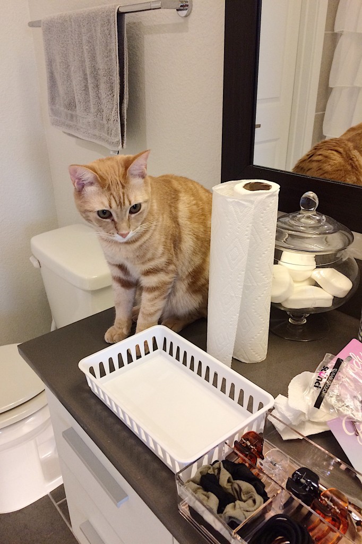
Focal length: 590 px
width check, the glass apothecary jar vs 10 centimeters: is it wider -> Yes
How much length does the paper towel roll have? Measure in centimetres. A rough figure will do. -> 28 centimeters
I'm trying to tell which is farther from the camera, the black hair clip or the glass apothecary jar. -> The glass apothecary jar
